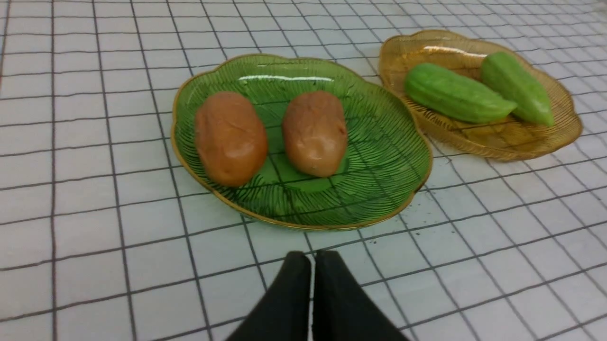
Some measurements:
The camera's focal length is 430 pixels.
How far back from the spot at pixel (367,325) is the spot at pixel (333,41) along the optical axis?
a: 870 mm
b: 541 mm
b

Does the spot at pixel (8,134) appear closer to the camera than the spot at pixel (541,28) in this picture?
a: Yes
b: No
a

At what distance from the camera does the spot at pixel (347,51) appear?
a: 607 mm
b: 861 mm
a

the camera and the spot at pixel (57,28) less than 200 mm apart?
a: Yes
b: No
b

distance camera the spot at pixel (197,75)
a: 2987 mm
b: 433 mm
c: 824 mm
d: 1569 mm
b

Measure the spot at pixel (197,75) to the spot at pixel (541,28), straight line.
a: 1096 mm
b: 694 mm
b

